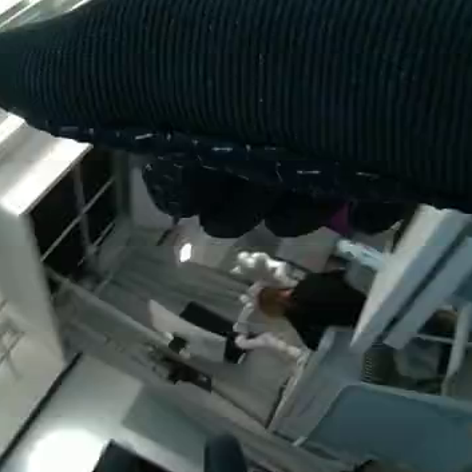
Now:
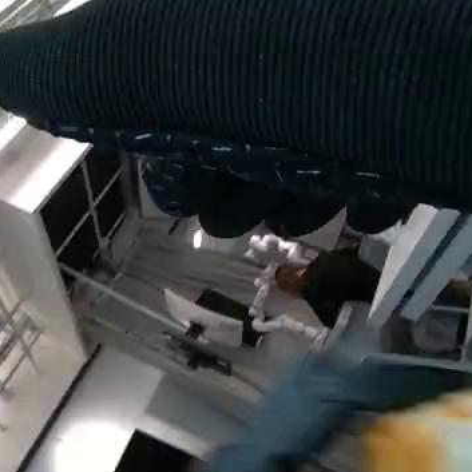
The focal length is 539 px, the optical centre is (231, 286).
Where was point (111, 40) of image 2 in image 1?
on the gripper
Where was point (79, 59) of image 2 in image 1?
on the gripper
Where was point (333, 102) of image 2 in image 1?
on the gripper
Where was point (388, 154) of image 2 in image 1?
on the gripper
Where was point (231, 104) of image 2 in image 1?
on the gripper
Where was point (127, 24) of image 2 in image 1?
on the gripper
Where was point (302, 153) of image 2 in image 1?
on the gripper
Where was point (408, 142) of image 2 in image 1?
on the gripper
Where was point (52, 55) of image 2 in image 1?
on the gripper
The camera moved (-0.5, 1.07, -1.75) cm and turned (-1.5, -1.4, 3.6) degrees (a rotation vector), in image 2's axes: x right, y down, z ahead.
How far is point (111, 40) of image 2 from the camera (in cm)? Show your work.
Match in image 1: it moves with the camera, so can't triangulate
Depth by eye ≈ 7.1 cm
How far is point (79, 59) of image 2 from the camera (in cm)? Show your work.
Match in image 1: it moves with the camera, so can't triangulate
Depth by eye ≈ 7.4 cm
